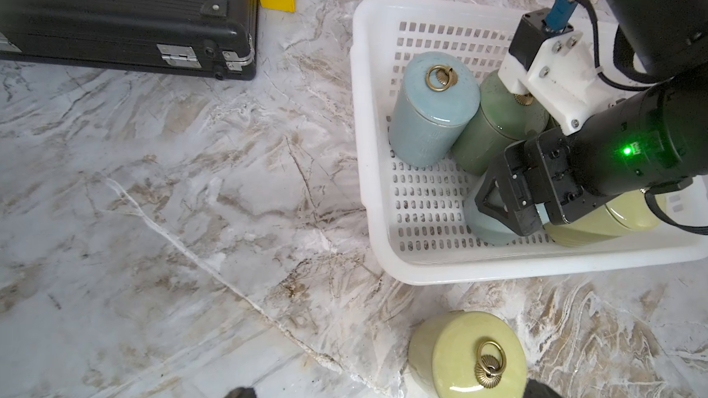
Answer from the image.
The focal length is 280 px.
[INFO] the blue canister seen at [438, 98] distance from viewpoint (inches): 10
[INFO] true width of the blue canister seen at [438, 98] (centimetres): 7
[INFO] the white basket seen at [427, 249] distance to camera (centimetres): 32
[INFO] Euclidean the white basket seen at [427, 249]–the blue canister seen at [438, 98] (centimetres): 15
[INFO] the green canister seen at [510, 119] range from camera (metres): 0.27
